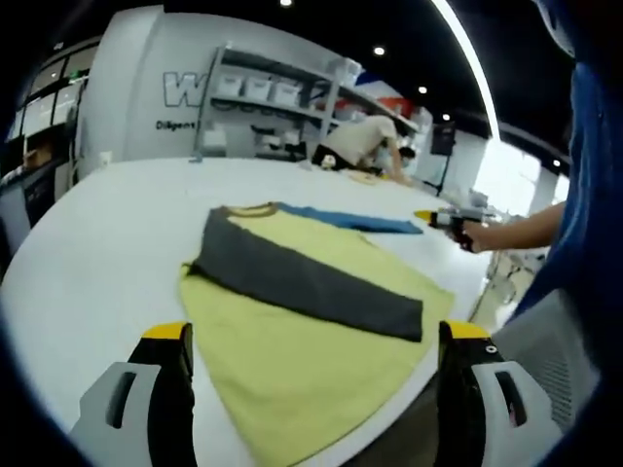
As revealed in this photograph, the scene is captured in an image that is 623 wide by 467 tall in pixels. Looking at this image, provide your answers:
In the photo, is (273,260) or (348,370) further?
(273,260)

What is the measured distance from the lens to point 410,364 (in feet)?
0.579

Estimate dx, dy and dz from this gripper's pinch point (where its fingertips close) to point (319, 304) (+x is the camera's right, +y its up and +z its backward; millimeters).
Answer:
(7, -35, -114)

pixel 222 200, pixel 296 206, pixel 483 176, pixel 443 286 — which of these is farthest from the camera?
pixel 483 176

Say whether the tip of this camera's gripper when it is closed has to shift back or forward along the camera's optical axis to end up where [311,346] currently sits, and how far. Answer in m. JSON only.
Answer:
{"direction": "forward", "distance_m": 0.059}

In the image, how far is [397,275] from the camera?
0.339m

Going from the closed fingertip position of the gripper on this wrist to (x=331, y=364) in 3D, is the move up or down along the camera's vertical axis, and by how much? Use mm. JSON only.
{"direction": "down", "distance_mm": 74}

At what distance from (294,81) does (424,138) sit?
376.2 cm

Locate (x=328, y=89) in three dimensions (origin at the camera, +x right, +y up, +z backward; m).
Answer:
(0.189, 2.185, -2.583)

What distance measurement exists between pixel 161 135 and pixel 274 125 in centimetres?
159.0

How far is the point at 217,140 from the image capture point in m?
1.745

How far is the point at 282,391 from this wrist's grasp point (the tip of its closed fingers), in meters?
0.085

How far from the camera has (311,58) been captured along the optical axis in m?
2.359

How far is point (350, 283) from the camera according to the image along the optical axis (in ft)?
0.951

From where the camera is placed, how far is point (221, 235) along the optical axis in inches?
12.31

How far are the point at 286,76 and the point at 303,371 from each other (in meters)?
3.189

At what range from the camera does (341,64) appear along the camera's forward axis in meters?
2.158

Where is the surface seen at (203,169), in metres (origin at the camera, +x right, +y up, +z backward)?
(-0.446, 0.252, -0.710)

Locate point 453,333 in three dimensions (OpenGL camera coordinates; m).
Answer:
(0.071, -0.052, -0.081)

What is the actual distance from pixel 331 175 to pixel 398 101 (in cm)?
434.3

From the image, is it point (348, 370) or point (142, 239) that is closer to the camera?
point (348, 370)

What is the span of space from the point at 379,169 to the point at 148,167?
159.3 centimetres

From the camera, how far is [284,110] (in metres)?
2.434

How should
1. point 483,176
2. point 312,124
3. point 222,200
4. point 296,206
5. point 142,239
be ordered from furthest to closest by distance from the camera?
1. point 483,176
2. point 312,124
3. point 296,206
4. point 222,200
5. point 142,239

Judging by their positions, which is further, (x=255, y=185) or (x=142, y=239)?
(x=255, y=185)

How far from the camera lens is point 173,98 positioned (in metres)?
1.650

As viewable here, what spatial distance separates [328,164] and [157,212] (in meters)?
1.087
